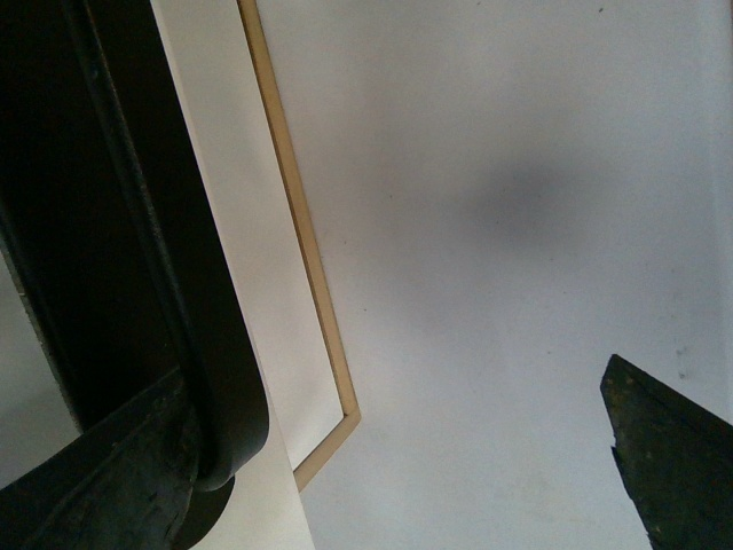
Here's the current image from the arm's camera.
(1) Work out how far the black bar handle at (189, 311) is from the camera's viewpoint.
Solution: The camera's distance to the black bar handle at (189, 311) comes out to 80 mm.
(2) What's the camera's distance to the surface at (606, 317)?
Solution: The image puts the surface at (606, 317) at a depth of 204 mm.
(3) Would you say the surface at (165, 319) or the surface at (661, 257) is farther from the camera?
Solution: Measured from the camera, the farther of the surface at (165, 319) and the surface at (661, 257) is the surface at (661, 257).
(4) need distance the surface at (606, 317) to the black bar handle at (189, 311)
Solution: The real-world distance between the surface at (606, 317) and the black bar handle at (189, 311) is approximately 186 mm.
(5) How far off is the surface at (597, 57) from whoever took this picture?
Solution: The range from the camera to the surface at (597, 57) is 177 mm.
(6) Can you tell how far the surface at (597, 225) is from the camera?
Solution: The surface at (597, 225) sits 194 mm from the camera.
